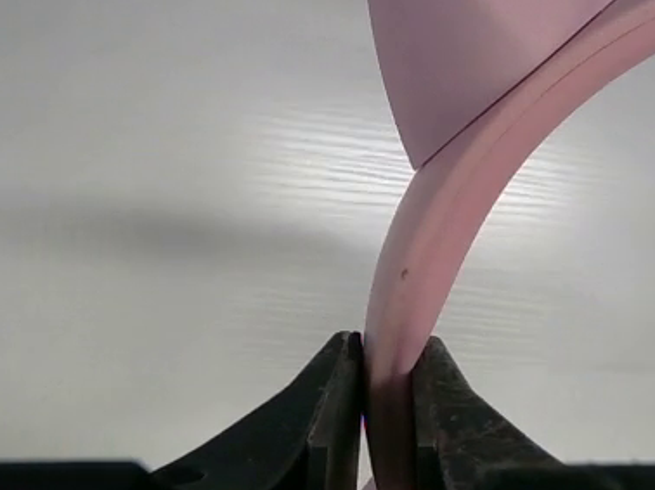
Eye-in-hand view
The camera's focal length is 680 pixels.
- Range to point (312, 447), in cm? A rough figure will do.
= 8
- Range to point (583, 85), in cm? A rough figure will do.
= 11
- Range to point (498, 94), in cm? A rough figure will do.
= 11
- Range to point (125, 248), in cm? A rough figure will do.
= 32
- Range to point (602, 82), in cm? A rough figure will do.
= 11
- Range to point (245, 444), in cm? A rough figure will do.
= 9
